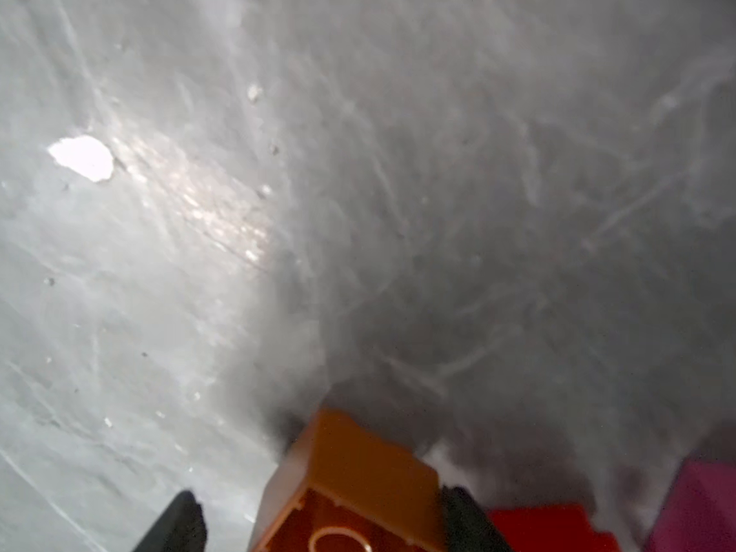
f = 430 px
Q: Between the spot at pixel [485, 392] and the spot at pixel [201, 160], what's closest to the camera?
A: the spot at pixel [201, 160]
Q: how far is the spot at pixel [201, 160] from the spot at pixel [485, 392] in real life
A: 3.0 inches
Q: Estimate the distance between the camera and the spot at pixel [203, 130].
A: 3.1 inches
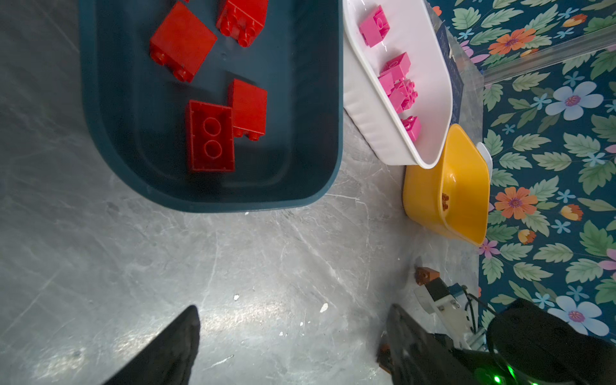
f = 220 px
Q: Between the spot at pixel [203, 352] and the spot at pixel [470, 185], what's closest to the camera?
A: the spot at pixel [203, 352]
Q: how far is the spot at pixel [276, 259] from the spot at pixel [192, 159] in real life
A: 4.8 inches
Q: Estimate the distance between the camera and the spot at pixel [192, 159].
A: 6.3 inches
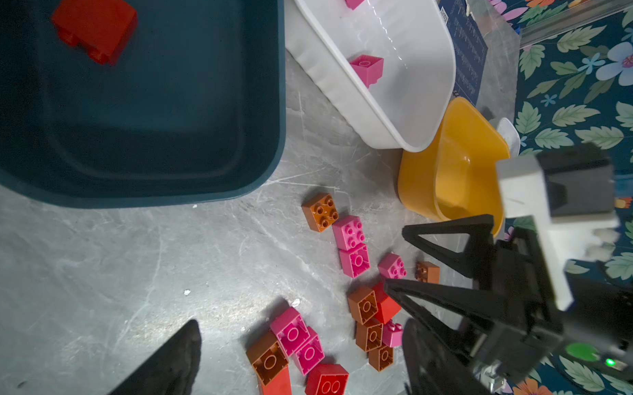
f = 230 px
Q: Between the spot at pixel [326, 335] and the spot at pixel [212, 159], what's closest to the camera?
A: the spot at pixel [212, 159]
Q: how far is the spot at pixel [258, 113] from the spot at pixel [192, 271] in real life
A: 5.7 inches
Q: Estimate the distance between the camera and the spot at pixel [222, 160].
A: 8.2 inches
